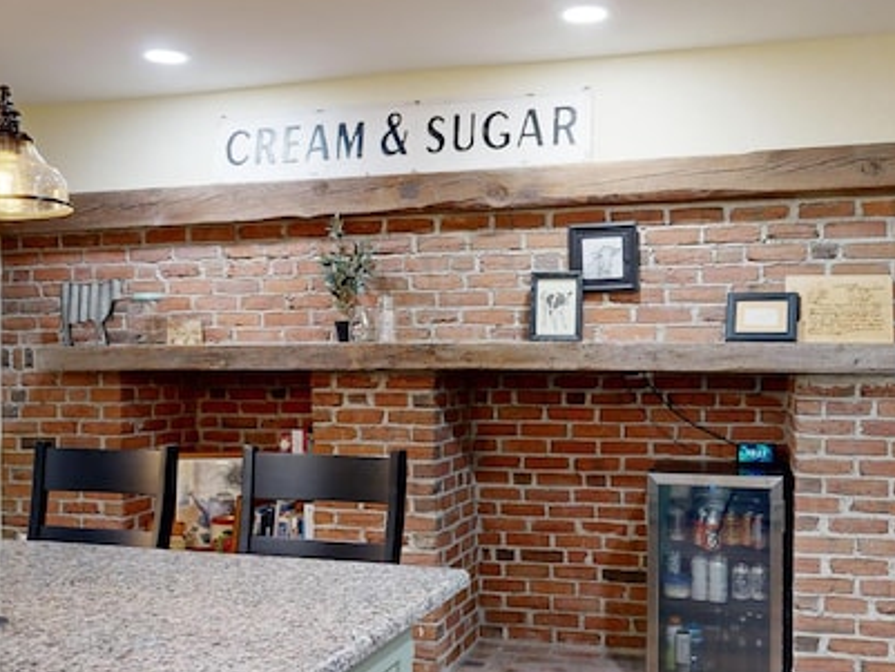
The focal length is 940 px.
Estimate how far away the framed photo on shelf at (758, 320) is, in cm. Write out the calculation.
Opposite edges: (726, 317), (799, 317)
Real span ≈ 24.1 cm
Span in the image = 799 - 726 = 73 px
Distance = focal length · real span / span in the image = 940 · 24.1 / 73 = 310.3 cm
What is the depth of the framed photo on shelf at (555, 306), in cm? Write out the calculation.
Opposite edges: (555, 272), (555, 341)
Real span ≈ 24.4 cm
Span in the image = 341 - 272 = 69 px
Distance = focal length · real span / span in the image = 940 · 24.4 / 69 = 332.4 cm
